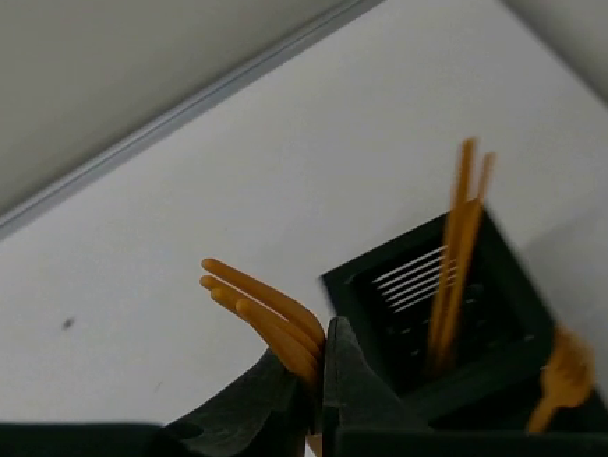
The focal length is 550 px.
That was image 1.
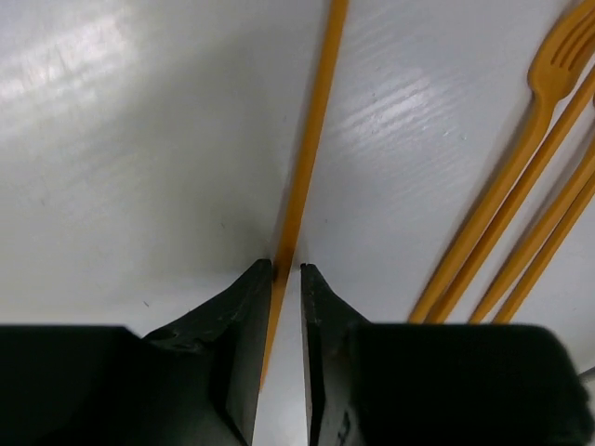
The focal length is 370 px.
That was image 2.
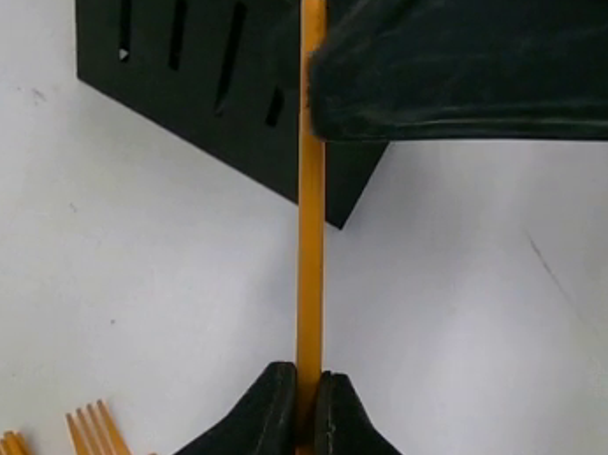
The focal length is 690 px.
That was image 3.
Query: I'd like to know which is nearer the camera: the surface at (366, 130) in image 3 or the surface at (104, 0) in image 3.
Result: the surface at (366, 130) in image 3
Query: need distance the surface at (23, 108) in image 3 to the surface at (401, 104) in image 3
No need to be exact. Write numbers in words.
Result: fourteen inches
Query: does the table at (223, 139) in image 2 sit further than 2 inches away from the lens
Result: yep
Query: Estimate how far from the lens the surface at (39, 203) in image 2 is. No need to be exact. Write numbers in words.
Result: four inches
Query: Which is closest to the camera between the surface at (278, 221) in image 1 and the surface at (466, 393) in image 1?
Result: the surface at (466, 393) in image 1
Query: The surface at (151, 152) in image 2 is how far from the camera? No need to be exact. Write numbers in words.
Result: four inches
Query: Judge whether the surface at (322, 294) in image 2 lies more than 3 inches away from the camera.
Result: yep
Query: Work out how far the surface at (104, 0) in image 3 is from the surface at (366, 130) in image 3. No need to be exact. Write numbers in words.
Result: twelve inches
